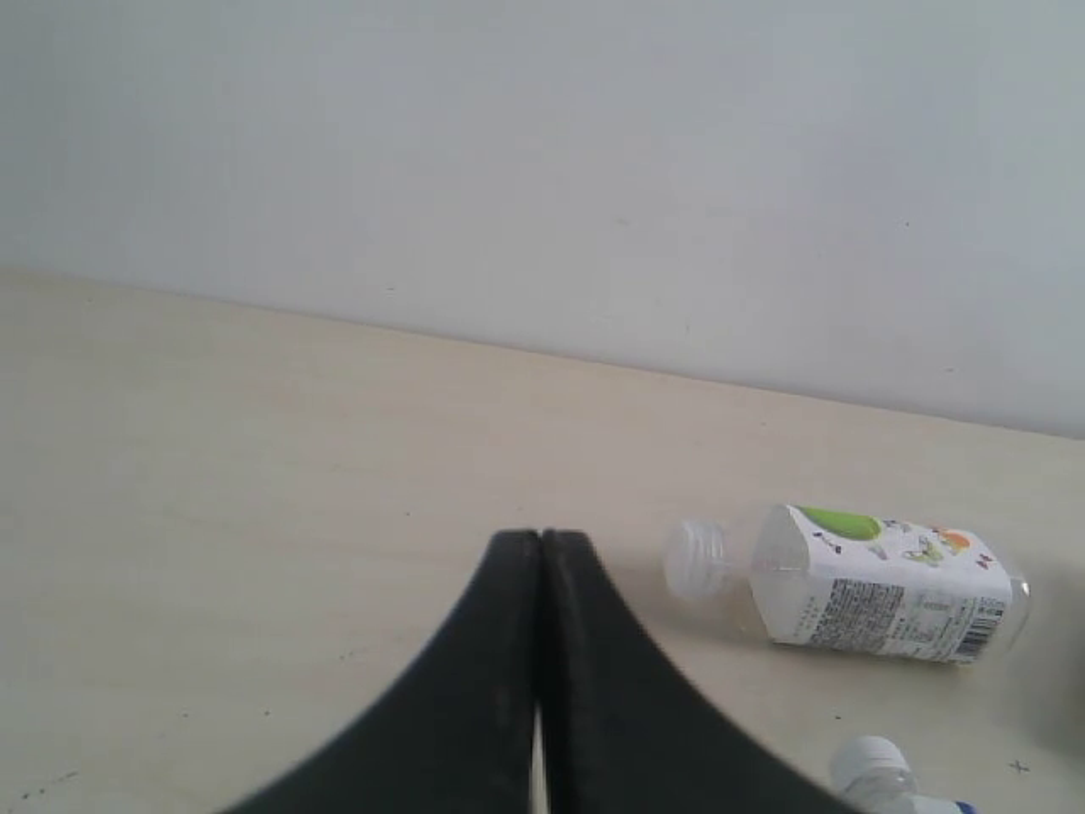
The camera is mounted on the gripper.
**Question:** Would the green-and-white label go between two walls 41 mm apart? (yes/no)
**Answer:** No

